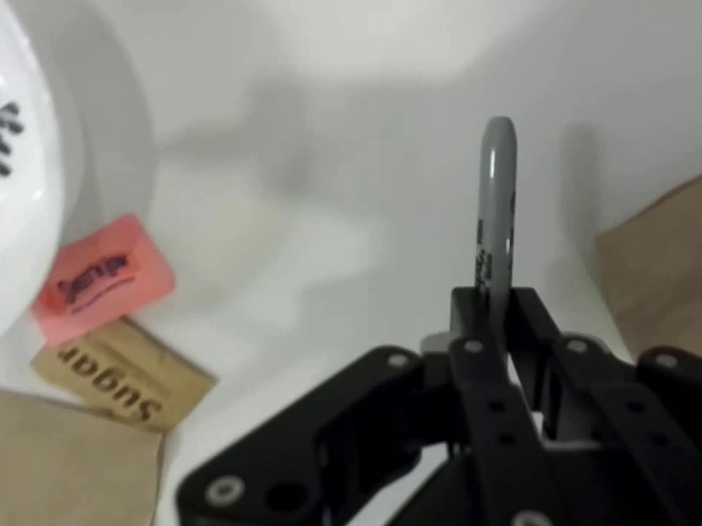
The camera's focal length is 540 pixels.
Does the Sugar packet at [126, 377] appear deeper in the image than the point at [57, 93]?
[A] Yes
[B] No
A

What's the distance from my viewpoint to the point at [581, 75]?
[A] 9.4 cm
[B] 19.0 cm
B

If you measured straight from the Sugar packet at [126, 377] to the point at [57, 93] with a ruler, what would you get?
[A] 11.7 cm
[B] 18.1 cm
A

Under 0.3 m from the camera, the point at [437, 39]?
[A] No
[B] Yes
B

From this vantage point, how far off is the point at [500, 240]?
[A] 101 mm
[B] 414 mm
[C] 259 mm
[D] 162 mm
D

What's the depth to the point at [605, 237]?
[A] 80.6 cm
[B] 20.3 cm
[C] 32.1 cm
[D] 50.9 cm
B

